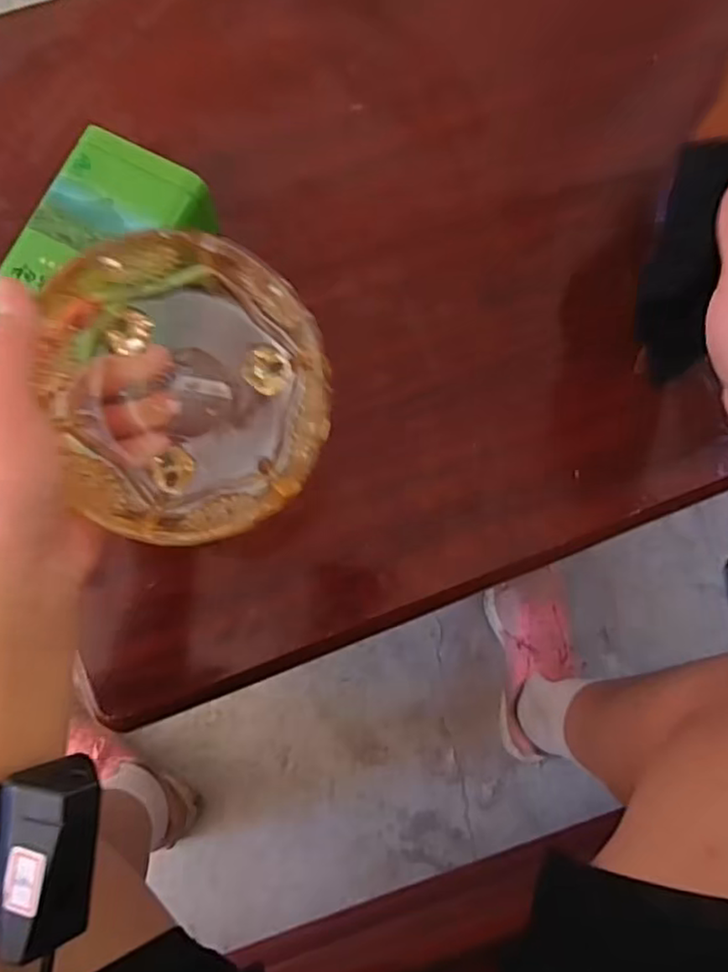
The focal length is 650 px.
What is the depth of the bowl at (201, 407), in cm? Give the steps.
Endpoints: (184, 231), (184, 546)
Real size ≈ 15.6 cm
Size in the image = 546 - 231 = 315 px
Depth = focal length · real size / size in the image = 650 · 15.6 / 315 = 32.2 cm
